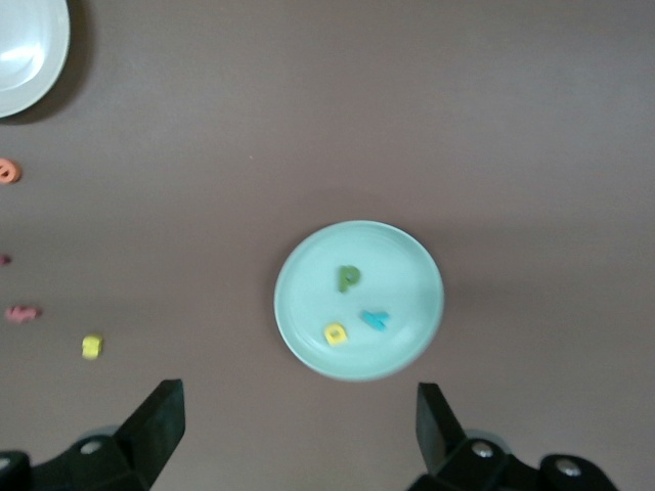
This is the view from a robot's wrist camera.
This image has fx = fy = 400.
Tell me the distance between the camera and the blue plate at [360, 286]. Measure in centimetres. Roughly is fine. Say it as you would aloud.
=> forty-eight centimetres
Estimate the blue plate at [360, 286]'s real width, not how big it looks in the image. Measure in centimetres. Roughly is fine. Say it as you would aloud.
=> twenty centimetres
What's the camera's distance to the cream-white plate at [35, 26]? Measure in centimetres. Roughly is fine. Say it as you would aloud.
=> forty centimetres
